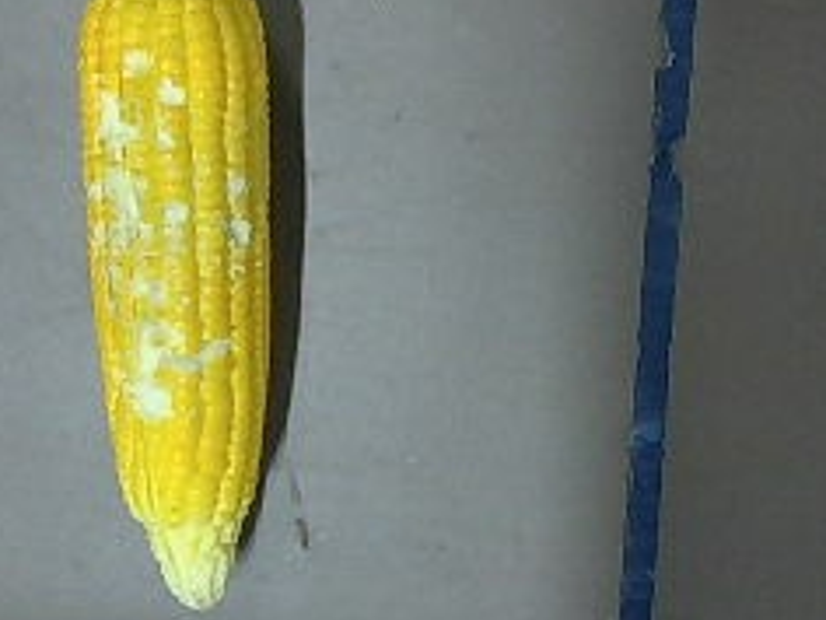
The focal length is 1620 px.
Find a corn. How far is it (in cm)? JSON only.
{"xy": [173, 75], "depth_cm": 41.6}
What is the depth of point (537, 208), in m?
0.472
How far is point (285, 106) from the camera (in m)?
0.468
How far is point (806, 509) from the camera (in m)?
0.487
